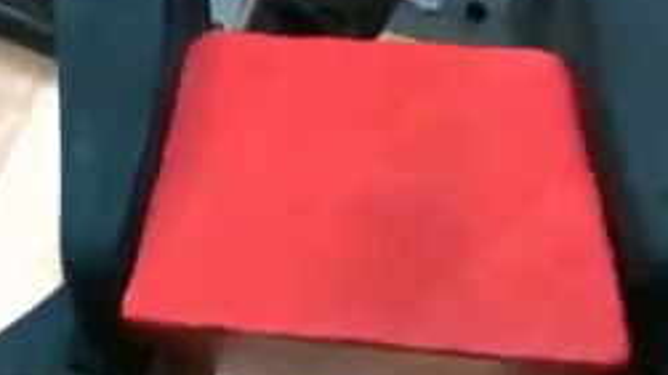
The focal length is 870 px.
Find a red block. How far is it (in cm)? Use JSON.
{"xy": [379, 251], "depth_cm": 6.2}
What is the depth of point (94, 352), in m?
0.063
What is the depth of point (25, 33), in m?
0.515
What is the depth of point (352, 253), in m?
0.062
